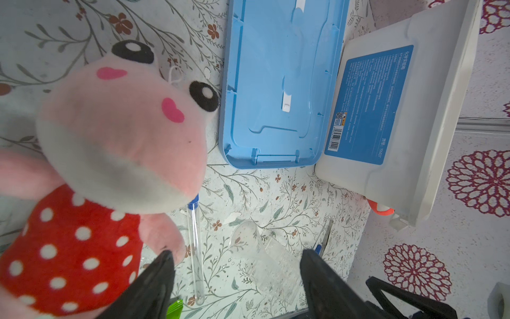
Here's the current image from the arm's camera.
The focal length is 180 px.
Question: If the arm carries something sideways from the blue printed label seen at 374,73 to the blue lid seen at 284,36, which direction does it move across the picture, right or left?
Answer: left

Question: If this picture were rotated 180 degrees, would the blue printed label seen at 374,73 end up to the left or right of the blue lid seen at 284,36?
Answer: left

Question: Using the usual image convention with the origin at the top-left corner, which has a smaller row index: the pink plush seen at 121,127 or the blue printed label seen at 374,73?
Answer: the blue printed label

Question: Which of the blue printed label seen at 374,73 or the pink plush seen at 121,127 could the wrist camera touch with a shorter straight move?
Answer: the pink plush

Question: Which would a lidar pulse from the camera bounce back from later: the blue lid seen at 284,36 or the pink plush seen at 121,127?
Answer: the blue lid

